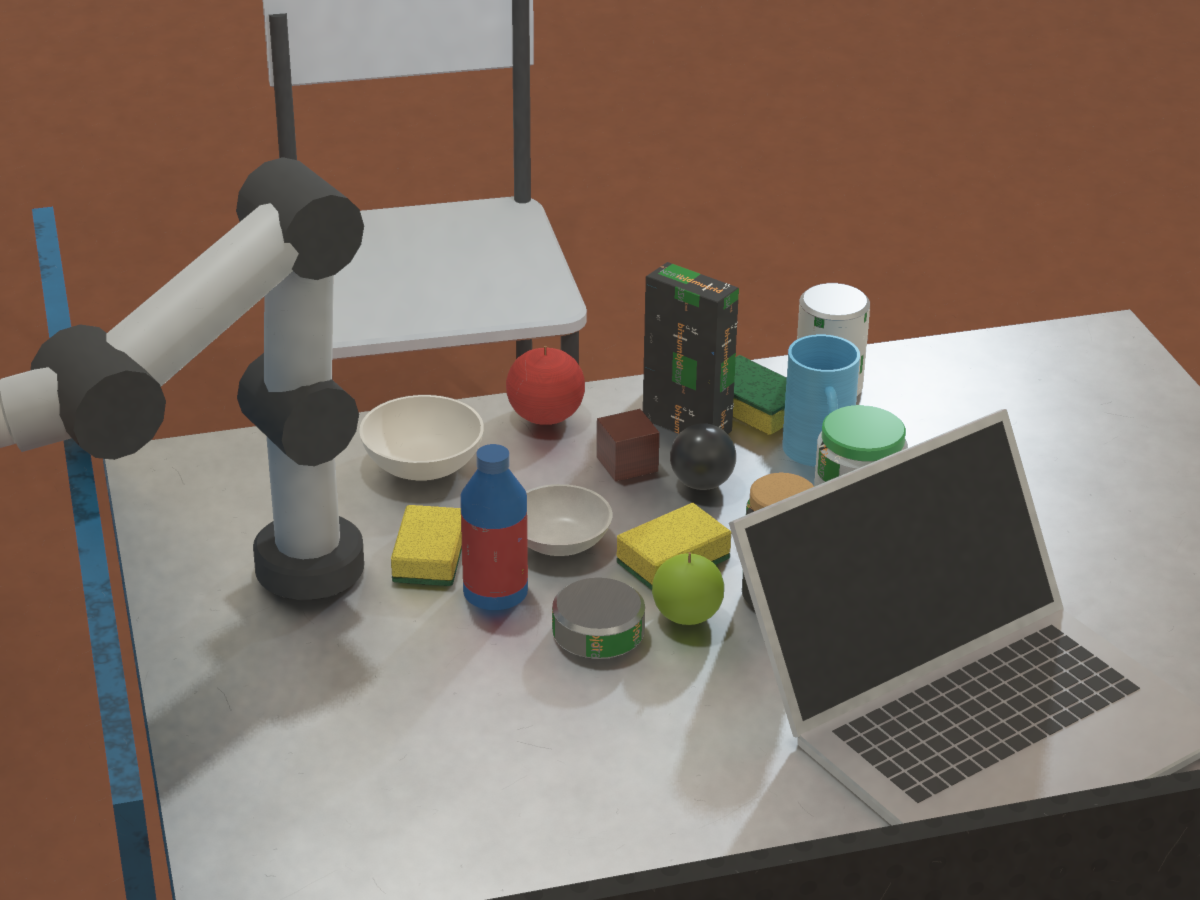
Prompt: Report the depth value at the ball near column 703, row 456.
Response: 2.29 m

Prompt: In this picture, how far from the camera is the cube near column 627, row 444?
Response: 2.33 m

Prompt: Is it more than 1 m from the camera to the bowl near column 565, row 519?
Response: Yes

